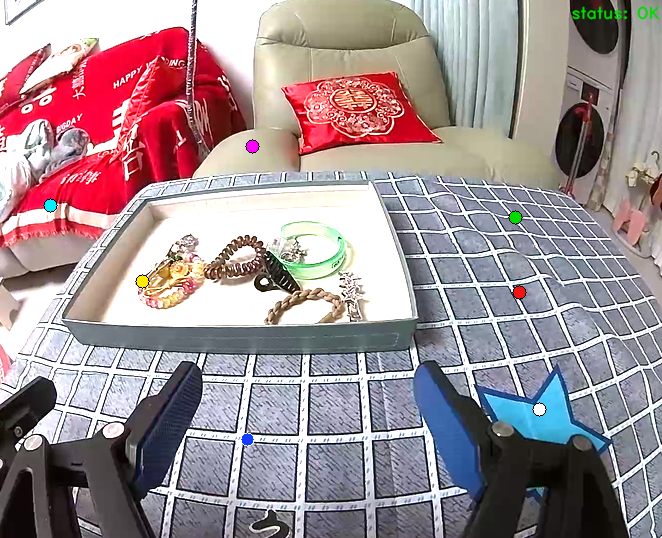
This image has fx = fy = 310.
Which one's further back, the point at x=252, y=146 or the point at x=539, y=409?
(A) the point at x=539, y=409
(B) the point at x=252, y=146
(B)

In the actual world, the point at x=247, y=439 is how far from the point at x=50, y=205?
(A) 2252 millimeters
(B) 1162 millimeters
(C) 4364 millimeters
(B)

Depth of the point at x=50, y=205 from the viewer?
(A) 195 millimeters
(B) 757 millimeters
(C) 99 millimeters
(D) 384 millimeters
(B)

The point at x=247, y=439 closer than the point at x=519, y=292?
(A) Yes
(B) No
(A)

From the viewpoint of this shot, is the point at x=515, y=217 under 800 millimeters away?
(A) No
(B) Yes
(B)

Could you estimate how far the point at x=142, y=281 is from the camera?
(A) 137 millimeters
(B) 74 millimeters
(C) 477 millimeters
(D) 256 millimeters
(D)

